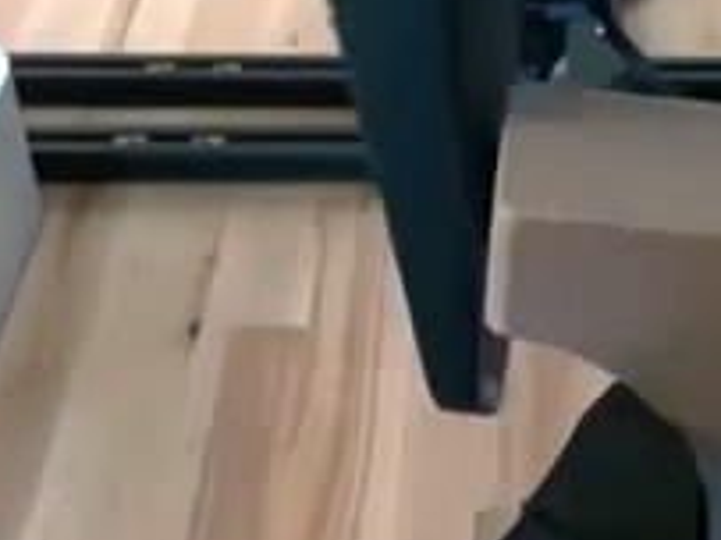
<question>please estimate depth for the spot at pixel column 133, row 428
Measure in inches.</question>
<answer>The spot at pixel column 133, row 428 sits about 19.6 in away.</answer>
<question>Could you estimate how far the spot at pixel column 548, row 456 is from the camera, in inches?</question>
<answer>Somewhere near 18.2 in.</answer>
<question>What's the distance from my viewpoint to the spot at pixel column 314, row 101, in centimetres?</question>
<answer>Estimated at 60.8 cm.</answer>
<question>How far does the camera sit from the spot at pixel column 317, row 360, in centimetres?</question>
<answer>I'd estimate 51.0 cm.</answer>
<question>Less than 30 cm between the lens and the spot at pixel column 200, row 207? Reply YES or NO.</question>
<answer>NO</answer>
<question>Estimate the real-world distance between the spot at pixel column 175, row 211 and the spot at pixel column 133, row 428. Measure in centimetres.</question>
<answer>Roughly 12.3 cm in a straight line.</answer>
